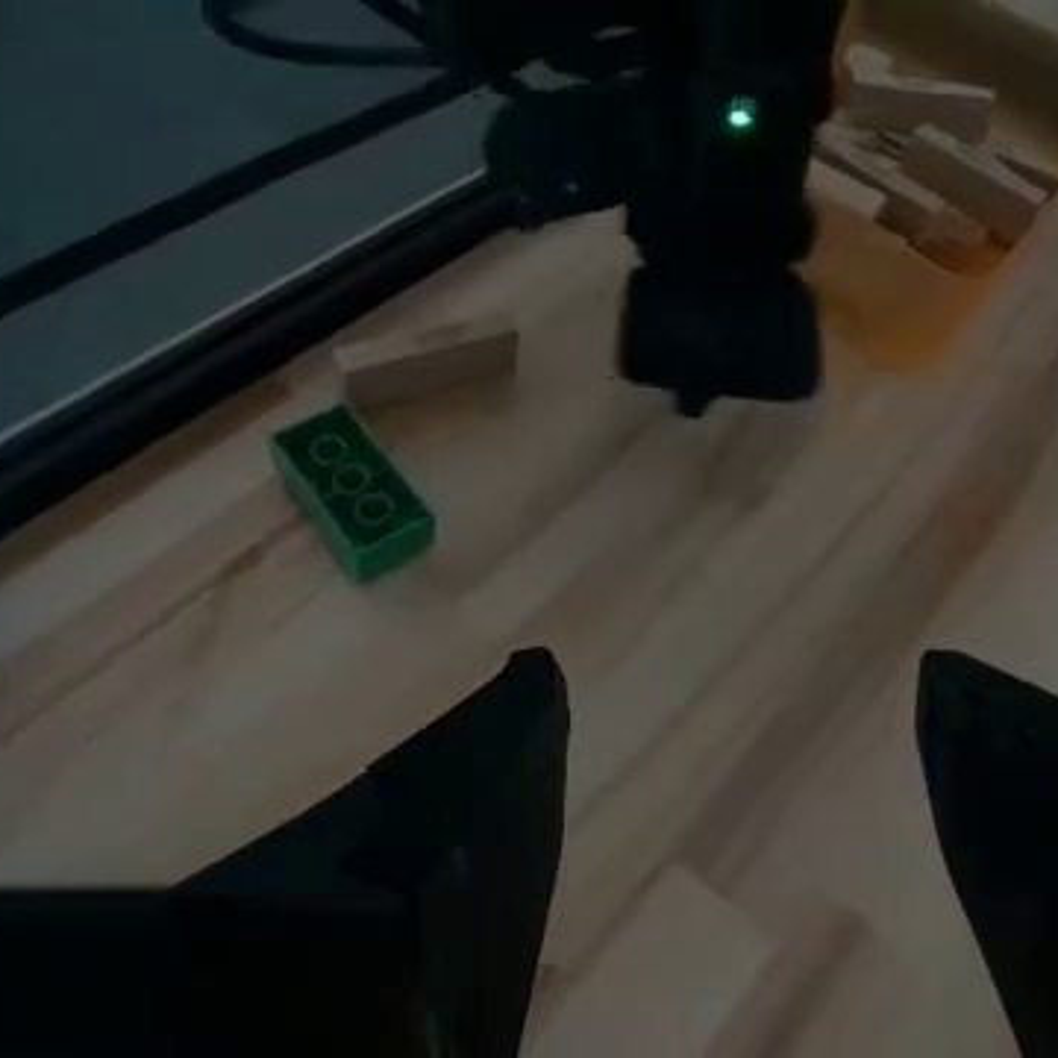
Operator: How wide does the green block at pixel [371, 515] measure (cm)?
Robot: 3.4 cm.
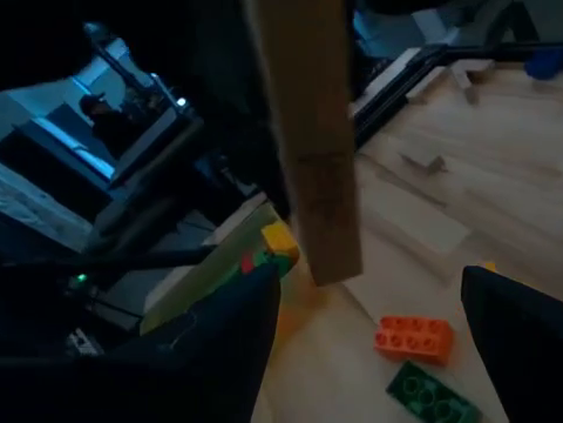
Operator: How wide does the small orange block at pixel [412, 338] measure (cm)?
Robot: 3.4 cm.
